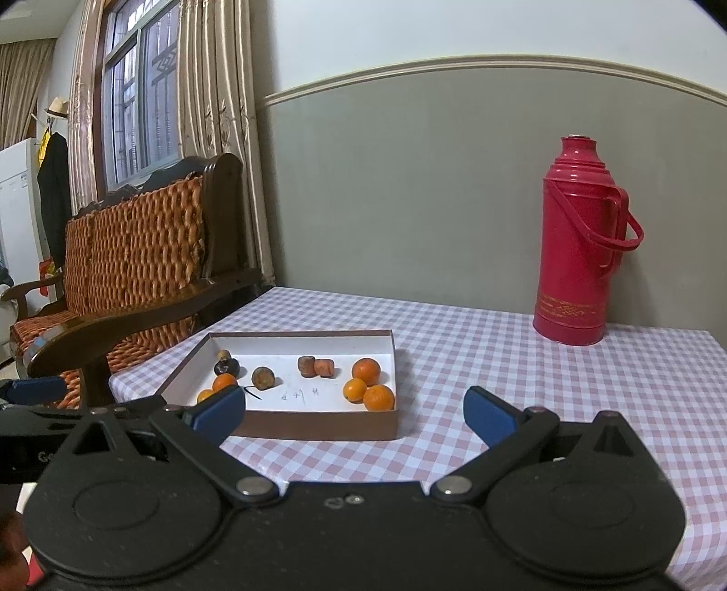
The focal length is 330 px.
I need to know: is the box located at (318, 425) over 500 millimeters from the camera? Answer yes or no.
no
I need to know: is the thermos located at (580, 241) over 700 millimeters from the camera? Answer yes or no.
no
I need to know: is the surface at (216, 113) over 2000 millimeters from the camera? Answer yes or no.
no
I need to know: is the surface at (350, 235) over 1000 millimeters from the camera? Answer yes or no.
no
